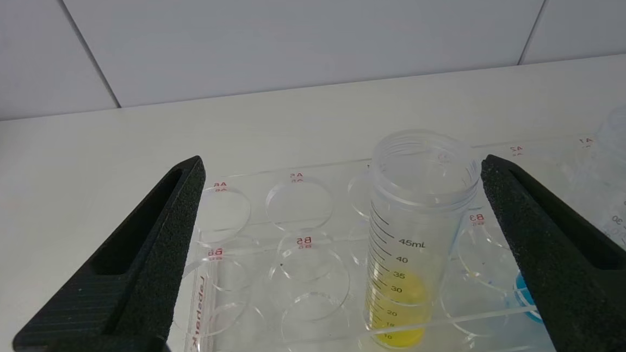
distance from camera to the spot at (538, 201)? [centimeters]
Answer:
It's 9.3 cm away.
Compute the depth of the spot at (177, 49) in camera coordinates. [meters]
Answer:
It's 0.303 m away.
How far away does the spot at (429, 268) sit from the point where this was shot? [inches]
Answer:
I'd estimate 4.5 in.
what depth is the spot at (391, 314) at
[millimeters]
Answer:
Estimated at 136 mm.
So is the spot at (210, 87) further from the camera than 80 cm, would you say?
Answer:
No
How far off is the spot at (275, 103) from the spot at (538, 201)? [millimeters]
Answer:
The distance is about 266 mm.
